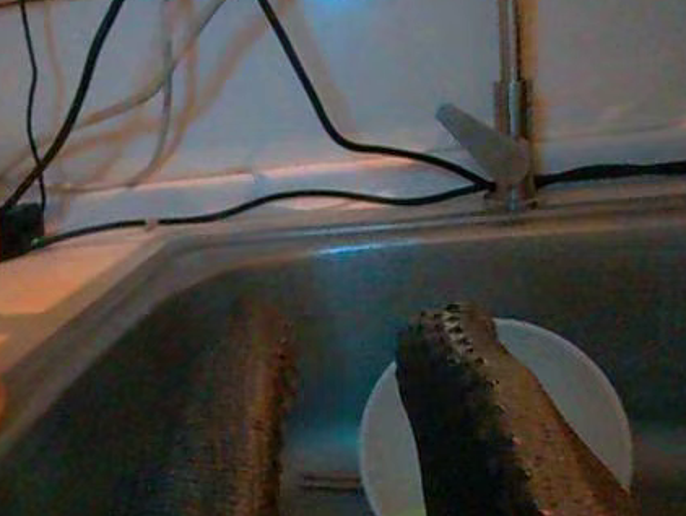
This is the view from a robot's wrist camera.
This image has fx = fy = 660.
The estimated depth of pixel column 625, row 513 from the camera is 0.063 m.
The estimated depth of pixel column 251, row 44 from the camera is 0.520 m.
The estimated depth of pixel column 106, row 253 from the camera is 0.511 m.
